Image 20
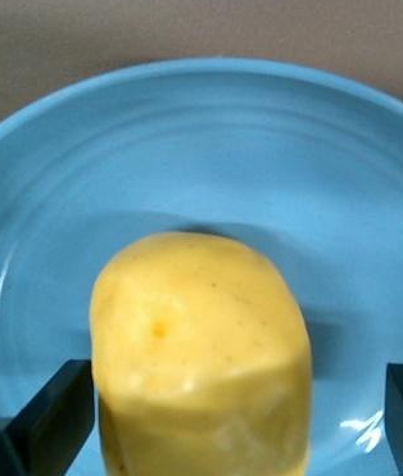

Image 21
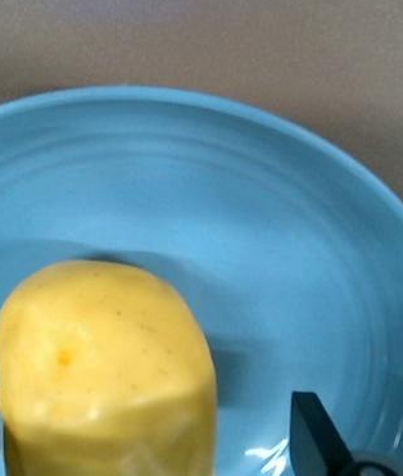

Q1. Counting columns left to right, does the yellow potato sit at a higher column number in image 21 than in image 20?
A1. No.

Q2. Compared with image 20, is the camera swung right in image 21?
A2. Yes.

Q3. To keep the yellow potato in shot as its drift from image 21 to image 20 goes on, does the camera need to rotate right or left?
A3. Right.

